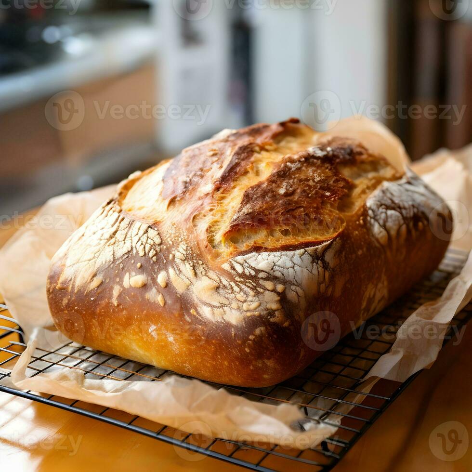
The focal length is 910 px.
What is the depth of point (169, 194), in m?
0.526
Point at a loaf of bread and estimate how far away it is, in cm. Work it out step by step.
Pixel: (246, 255)
Edges: (50, 304), (446, 205)
Size in the image = sqrt((446 - 50)^2 + (304 - 205)^2) = 408 px
Physical size ≈ 23.0 cm
Depth = focal length * physical size / size in the image = 910 * 23.0 / 408 = 51.3 cm
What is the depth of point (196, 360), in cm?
49.8
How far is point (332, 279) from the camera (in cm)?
50.6
